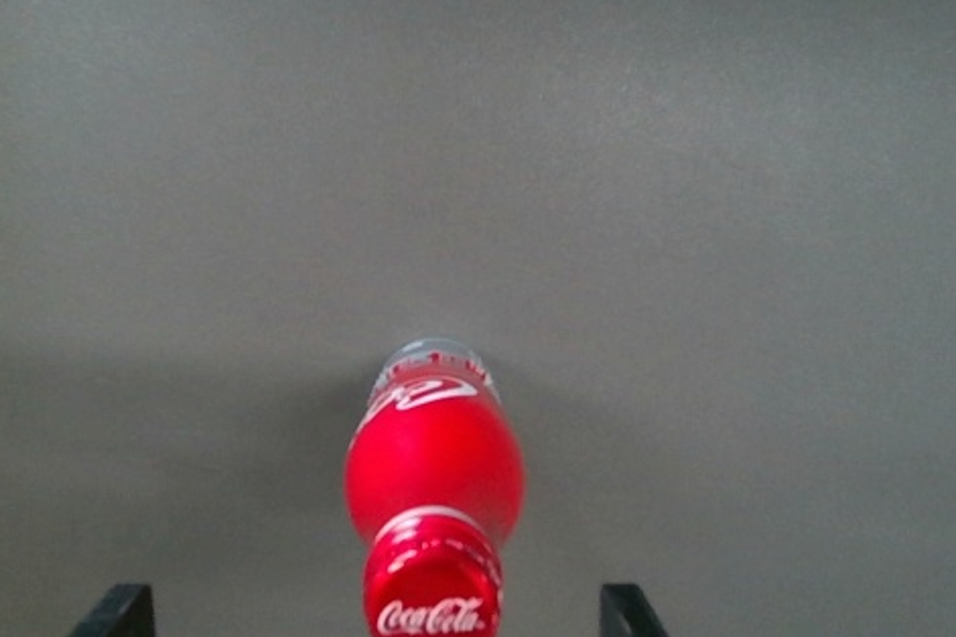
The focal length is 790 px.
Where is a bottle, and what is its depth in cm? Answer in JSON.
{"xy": [433, 463], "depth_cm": 18.8}
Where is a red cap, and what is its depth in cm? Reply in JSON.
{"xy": [433, 575], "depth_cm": 14.5}
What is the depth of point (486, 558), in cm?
15.1
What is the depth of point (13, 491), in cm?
33.6
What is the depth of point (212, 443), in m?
0.332
